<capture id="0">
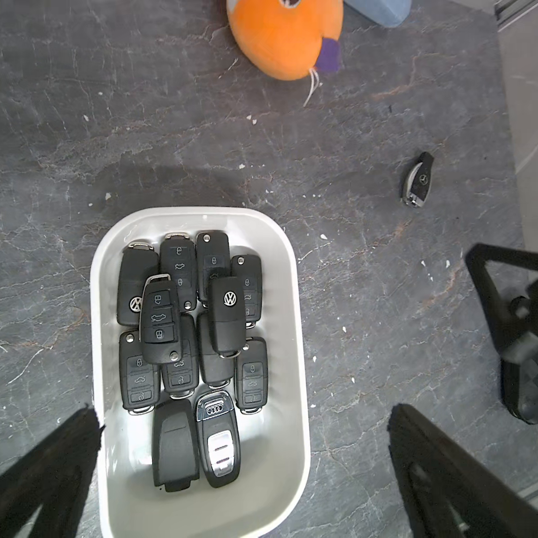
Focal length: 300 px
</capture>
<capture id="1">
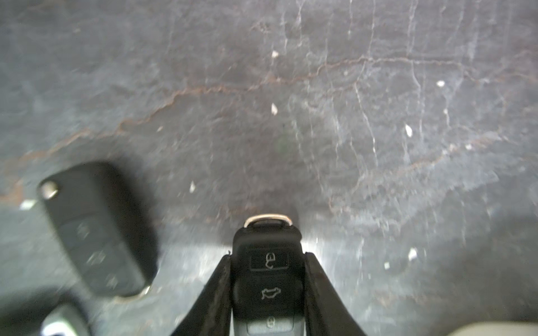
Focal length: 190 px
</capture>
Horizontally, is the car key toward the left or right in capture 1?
left

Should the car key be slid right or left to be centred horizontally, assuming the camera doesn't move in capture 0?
right

